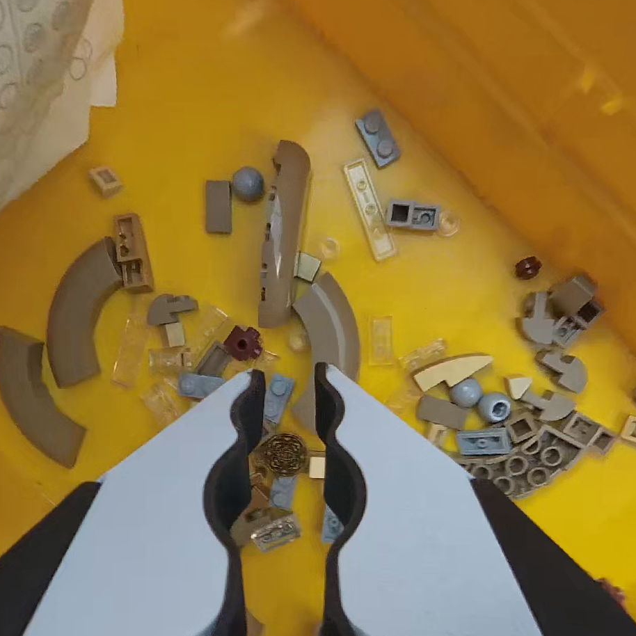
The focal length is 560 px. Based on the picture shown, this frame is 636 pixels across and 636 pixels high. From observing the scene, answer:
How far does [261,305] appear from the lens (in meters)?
0.176

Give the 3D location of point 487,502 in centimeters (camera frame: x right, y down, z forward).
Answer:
(2.7, 3.0, 8.7)

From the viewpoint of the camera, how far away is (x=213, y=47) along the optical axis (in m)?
0.195

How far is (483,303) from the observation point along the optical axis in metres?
0.189

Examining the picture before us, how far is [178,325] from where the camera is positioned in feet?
0.629

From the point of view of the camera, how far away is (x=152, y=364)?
0.633ft

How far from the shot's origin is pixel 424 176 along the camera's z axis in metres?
0.190

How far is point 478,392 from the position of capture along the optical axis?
0.596 ft

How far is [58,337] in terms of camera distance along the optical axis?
0.621 ft

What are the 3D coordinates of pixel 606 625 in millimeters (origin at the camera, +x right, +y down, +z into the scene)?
(37, 39, 66)

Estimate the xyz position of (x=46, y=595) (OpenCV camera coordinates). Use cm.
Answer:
(-3.7, 3.8, 6.8)

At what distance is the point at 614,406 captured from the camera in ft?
0.608
